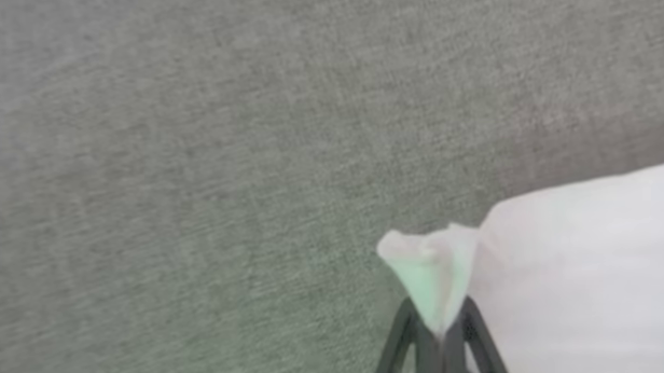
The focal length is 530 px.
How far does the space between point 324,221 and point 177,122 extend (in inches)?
1.85

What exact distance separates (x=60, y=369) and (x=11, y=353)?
0.014 meters

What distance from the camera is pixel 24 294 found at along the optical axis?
0.496ft

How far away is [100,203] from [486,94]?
0.348 ft

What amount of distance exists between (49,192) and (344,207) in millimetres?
77

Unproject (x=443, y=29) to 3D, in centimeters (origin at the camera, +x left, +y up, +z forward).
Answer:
(-3.1, 4.4, 14.7)

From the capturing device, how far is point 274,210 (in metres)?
0.145

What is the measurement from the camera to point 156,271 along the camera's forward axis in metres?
0.147

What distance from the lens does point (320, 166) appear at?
0.145 meters

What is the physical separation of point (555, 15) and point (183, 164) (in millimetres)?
109

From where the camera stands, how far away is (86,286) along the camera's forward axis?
5.87 inches

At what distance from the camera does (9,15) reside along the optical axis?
0.164 meters

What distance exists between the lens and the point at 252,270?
0.470 feet

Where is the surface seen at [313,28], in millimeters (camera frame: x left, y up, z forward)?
(5, 43, 151)

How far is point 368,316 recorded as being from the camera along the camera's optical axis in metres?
0.138

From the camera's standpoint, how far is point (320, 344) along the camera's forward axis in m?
0.139

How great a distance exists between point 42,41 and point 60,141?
0.093 feet

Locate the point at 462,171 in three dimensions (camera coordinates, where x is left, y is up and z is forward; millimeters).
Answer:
(-35, 4, 140)
